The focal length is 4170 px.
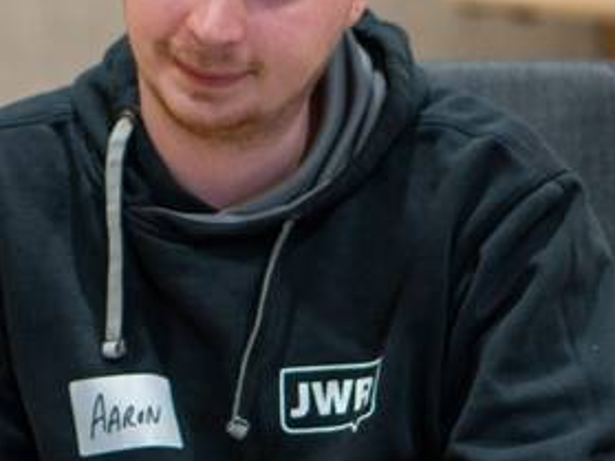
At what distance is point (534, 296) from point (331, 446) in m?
0.18

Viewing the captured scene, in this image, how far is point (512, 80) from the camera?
337cm

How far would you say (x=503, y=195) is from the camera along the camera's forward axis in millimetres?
3015

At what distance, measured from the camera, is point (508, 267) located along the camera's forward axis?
299cm

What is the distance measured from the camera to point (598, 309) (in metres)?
3.03

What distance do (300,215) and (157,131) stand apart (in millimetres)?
134

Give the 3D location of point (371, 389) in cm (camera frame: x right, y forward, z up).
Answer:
(5, 298, -11)

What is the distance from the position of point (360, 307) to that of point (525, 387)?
0.15m

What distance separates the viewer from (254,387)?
2984 mm

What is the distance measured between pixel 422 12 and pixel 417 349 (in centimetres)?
698

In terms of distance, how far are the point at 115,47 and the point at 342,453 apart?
0.41 meters

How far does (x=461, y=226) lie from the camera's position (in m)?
3.02

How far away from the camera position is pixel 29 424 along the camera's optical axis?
9.95 feet

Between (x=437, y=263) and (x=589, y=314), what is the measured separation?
12 cm

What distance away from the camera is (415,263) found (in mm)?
3001

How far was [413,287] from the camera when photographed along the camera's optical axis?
3.00 metres

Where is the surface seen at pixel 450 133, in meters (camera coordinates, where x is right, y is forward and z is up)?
(0.10, 3.06, 0.07)

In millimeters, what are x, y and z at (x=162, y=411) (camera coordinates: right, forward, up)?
(-104, 2981, -129)
